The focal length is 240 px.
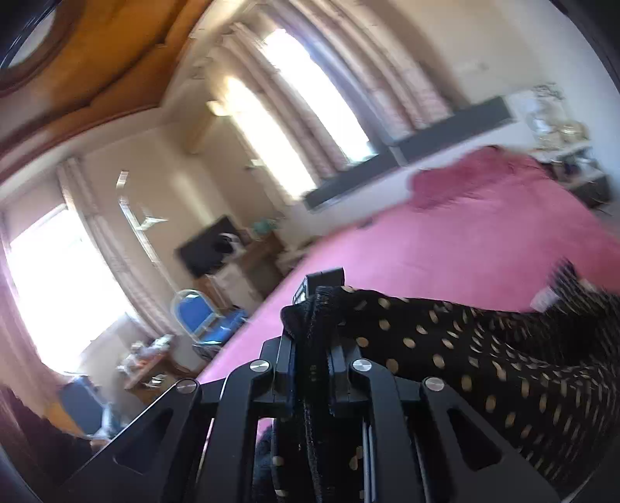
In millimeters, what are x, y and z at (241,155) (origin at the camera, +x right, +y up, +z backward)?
(-695, 1121, -2338)

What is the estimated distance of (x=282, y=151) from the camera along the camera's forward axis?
1.99m

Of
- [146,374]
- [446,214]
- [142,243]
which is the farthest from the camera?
[142,243]

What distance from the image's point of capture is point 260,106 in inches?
72.17

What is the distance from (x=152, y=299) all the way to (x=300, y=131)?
6.507ft

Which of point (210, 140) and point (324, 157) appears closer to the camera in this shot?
point (324, 157)

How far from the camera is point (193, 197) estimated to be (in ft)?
8.37

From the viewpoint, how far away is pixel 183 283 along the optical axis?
2.22 meters

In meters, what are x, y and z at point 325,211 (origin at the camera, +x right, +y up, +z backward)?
(0.173, 0.405, -1.993)

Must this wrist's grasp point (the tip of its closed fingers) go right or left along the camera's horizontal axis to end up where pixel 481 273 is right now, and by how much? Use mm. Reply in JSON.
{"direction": "right", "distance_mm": 505}

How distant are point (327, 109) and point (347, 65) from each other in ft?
1.33

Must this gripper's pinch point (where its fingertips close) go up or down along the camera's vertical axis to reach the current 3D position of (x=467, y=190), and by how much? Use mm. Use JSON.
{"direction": "up", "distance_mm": 384}

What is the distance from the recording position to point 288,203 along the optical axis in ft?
7.34

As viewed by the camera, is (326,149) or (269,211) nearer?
(326,149)

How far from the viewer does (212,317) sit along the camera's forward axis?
5.965ft

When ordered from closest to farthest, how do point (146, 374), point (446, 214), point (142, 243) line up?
point (446, 214) → point (146, 374) → point (142, 243)

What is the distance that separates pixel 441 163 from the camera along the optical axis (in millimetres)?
1225

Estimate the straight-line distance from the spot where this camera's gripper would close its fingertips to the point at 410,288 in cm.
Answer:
69.4

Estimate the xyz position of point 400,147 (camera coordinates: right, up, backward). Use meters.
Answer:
(0.624, 0.732, -1.346)

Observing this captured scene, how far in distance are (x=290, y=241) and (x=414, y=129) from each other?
1620 millimetres

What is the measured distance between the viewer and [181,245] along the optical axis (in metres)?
2.32

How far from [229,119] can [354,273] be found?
2.18 m

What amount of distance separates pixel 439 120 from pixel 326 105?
33.92 inches

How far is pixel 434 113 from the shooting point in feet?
3.57

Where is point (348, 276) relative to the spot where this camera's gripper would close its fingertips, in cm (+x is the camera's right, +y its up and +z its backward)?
(20.1, -4.9, -96.6)

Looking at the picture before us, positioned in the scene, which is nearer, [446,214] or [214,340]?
[446,214]

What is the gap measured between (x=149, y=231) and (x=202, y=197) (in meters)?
0.78
